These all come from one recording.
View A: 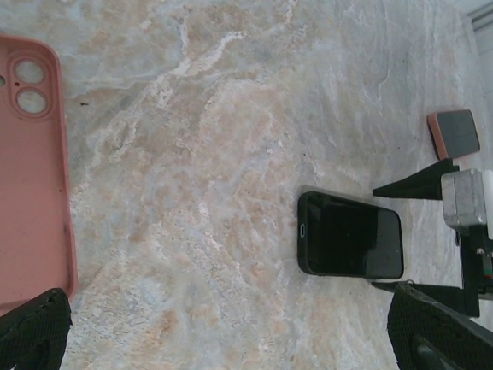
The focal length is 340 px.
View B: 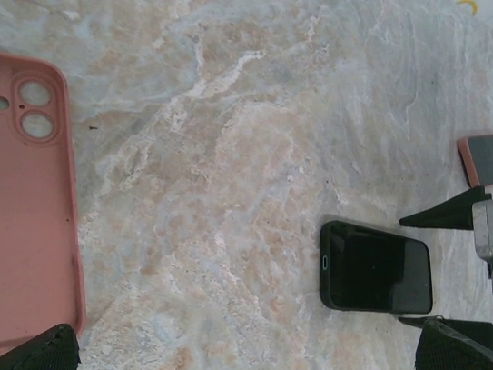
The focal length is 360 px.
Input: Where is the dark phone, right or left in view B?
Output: right
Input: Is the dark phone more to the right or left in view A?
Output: right
